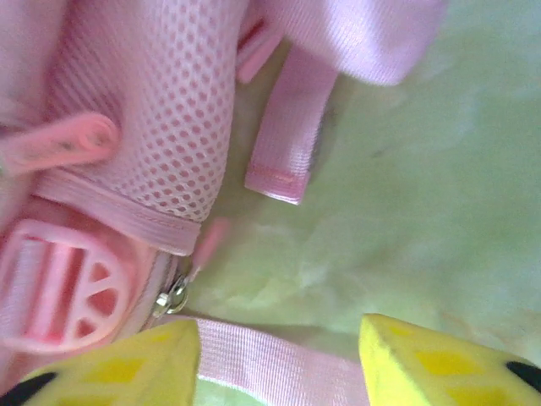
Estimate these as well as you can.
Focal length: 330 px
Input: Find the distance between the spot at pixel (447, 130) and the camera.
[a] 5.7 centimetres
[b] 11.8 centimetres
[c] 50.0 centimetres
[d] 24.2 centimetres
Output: [b] 11.8 centimetres
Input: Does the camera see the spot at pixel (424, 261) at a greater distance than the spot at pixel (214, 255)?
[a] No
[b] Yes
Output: [a] No
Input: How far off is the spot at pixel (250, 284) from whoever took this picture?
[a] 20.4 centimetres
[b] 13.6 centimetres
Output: [b] 13.6 centimetres
